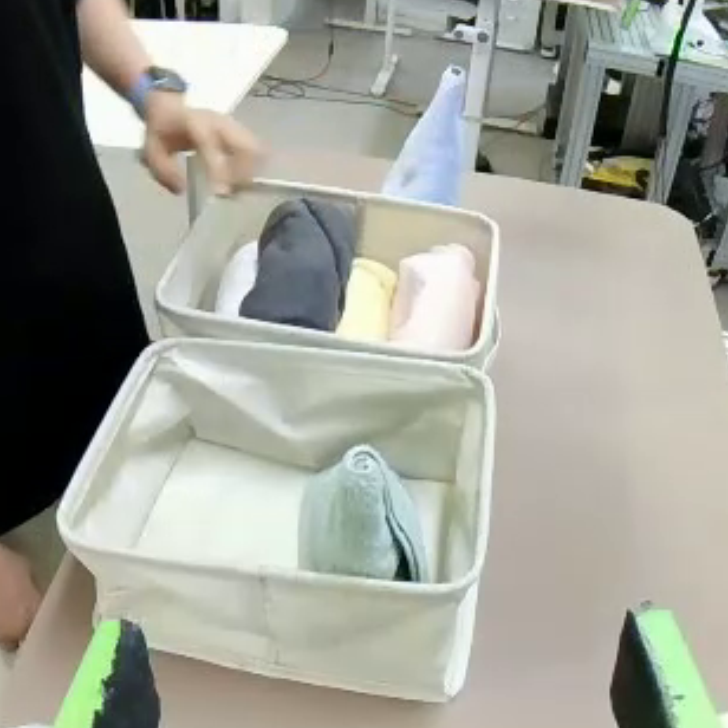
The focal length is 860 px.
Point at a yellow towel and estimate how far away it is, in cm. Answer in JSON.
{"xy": [374, 282], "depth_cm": 83.1}
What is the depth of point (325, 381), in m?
0.680
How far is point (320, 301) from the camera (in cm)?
72.7
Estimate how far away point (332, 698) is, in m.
0.589
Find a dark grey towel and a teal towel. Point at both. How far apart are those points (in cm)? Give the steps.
Dark grey towel: at (306, 242), depth ≈ 76.4 cm
Teal towel: at (358, 525), depth ≈ 51.7 cm
Gap in the image plane ≈ 22.6 cm
Depth gap = 76.4 - 51.7 = 24.7 cm
Total distance = sqrt(gap in the image plane^2 + depth gap^2) = sqrt(22.6^2 + 24.7^2) = 33.5 cm
